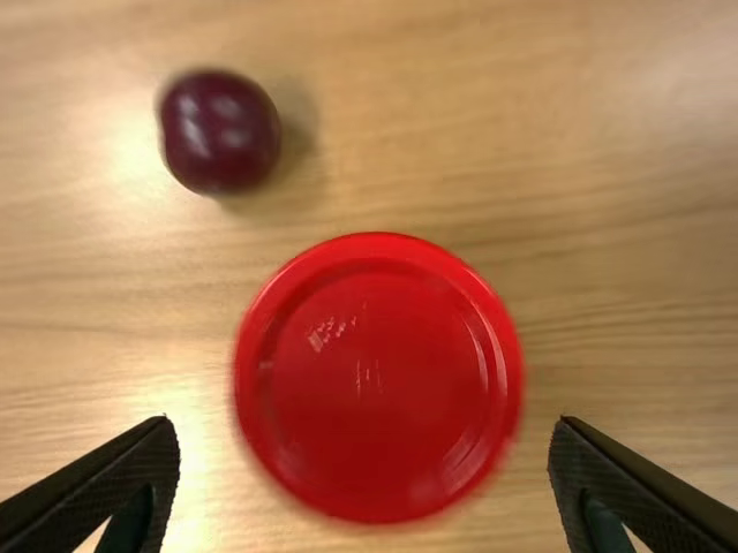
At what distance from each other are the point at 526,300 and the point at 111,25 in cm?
24.7

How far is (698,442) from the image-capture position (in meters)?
0.19

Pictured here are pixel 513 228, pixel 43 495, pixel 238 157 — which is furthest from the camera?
pixel 513 228

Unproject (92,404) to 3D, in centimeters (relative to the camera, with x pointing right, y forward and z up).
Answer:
(-12.8, 21.1, -6.0)

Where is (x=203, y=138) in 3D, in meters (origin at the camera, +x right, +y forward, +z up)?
(-0.062, 0.175, 0.055)

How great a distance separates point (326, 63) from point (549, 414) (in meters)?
0.19

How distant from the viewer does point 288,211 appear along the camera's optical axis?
0.21 metres

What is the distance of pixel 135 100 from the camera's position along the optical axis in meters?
0.22

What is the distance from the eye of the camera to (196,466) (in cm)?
20.5

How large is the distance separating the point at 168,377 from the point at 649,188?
23.8 centimetres

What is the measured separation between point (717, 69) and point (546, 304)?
135 millimetres

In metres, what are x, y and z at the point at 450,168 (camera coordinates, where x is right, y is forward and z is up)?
(0.041, 0.209, 0.051)

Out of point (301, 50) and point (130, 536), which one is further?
point (301, 50)

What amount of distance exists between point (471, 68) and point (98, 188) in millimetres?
191

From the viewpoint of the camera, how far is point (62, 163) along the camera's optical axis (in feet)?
0.73

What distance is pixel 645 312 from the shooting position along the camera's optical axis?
0.20 metres

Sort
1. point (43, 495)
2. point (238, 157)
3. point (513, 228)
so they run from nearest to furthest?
point (43, 495) < point (238, 157) < point (513, 228)

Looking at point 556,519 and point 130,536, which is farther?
point 556,519

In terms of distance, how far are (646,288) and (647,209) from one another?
36mm

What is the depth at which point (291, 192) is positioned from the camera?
213mm

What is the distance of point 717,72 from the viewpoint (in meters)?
0.20

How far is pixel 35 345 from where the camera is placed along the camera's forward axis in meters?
0.21
